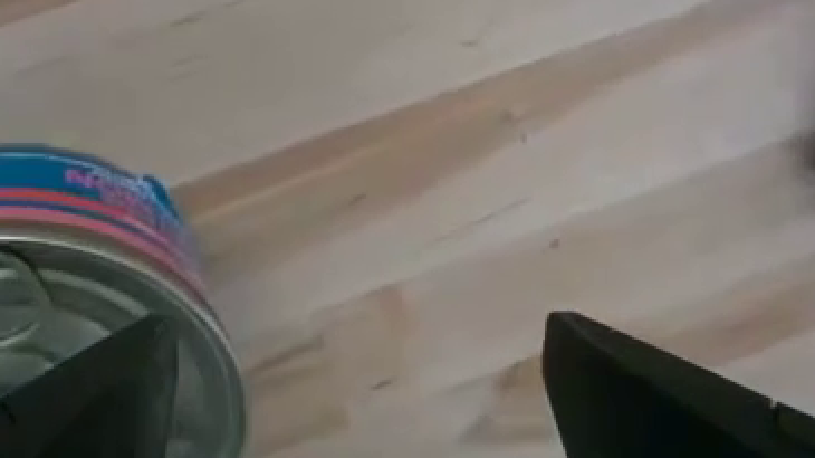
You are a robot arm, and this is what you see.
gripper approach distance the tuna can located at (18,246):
0.7 centimeters
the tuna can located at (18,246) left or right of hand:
Left
